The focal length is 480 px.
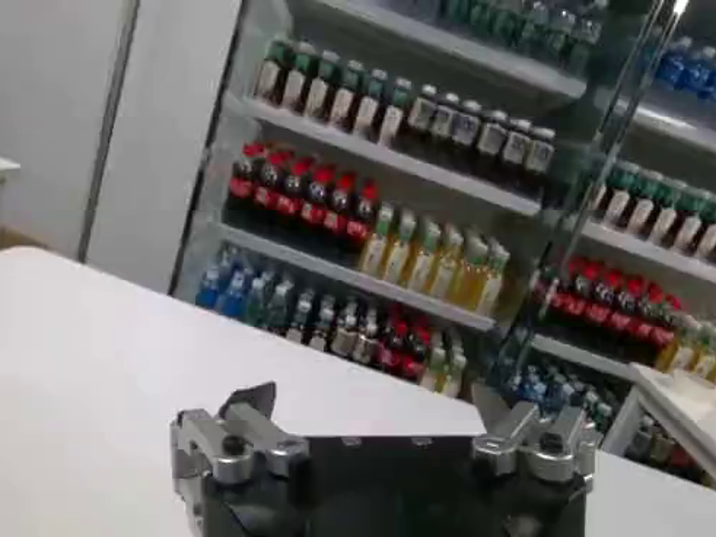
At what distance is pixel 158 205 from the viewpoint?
197.2 centimetres

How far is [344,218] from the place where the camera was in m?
1.38

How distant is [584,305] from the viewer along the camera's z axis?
142.3cm

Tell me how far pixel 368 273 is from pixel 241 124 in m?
0.60

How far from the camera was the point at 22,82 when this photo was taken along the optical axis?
6.181ft

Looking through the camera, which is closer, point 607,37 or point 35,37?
point 607,37

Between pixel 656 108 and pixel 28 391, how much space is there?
1.56 m

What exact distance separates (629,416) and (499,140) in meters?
0.81

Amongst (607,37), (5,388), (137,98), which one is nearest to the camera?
(5,388)

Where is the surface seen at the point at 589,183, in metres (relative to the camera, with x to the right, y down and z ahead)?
(0.595, -0.219, 1.246)

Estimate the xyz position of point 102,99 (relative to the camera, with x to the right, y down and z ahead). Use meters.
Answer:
(-1.017, -0.671, 1.894)

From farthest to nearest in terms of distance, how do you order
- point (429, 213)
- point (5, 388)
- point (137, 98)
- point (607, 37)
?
point (137, 98) > point (429, 213) > point (607, 37) > point (5, 388)

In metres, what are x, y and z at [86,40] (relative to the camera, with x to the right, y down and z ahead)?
(-1.058, -0.890, 1.852)

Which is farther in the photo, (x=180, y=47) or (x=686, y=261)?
(x=180, y=47)

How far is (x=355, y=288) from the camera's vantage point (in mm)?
1606

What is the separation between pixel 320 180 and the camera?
138.9 cm

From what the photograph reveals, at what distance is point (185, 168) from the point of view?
193.9cm

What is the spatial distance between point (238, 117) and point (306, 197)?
31.3 centimetres

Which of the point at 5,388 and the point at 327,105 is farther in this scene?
the point at 327,105

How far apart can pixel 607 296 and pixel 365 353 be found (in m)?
0.73

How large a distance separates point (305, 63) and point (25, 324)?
1077 millimetres

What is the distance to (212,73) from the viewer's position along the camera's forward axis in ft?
6.14

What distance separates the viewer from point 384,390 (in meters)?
0.62
